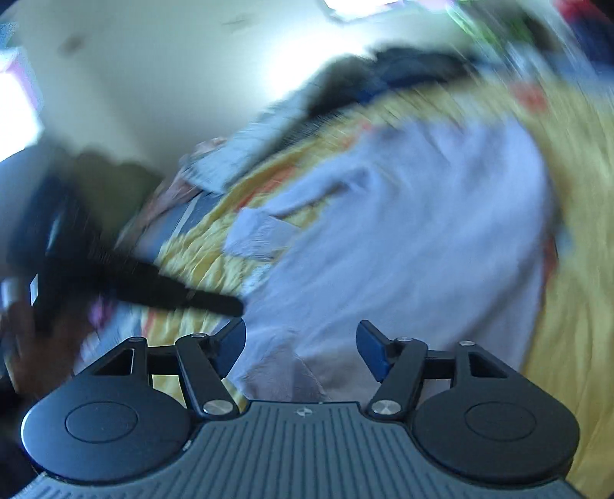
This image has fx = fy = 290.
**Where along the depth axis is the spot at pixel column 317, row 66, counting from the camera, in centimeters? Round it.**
169cm.

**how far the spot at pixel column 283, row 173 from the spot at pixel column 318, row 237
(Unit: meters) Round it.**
0.34m.

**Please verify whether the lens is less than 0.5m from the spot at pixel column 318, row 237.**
Yes.

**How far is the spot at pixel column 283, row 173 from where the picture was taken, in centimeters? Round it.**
65cm.

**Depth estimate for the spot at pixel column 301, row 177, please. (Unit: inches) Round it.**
22in.

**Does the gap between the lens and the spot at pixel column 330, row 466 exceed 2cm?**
Yes.

